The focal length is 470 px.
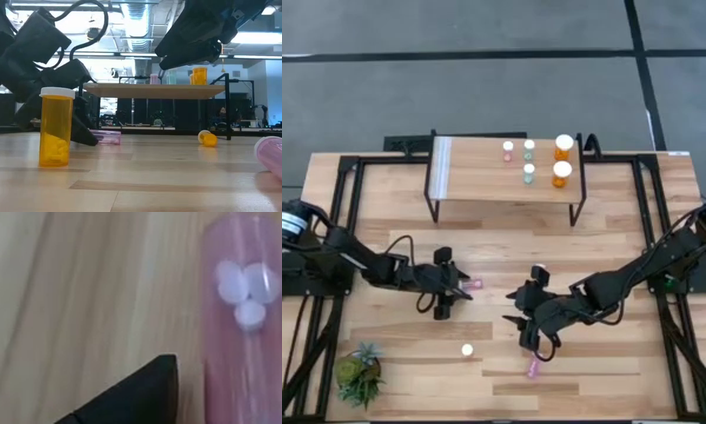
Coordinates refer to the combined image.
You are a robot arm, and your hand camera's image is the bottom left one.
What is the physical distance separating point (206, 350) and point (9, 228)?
6.8 centimetres

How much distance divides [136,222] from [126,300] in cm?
2.3

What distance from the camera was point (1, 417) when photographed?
4.14 inches

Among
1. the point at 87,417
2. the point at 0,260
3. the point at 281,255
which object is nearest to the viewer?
the point at 87,417

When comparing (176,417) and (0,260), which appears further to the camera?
(0,260)

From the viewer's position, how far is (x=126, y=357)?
4.05 inches

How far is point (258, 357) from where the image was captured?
3.45 inches

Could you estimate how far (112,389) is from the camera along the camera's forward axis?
0.288ft

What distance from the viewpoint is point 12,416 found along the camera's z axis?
104 mm

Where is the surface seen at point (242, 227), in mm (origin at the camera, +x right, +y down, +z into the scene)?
(23, -21, 104)

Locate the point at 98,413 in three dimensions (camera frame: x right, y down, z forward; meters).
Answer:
(-0.006, 0.015, 0.078)

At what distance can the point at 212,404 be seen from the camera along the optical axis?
89 millimetres

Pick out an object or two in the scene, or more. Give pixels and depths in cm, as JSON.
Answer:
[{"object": "pink bottle", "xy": [256, 354], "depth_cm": 8.8}]

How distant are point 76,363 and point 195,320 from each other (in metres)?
0.027

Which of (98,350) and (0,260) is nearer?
(98,350)

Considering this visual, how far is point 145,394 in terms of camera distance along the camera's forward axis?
0.084 meters

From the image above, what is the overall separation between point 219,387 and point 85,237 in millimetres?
55

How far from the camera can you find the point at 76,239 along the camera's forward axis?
12.1 cm
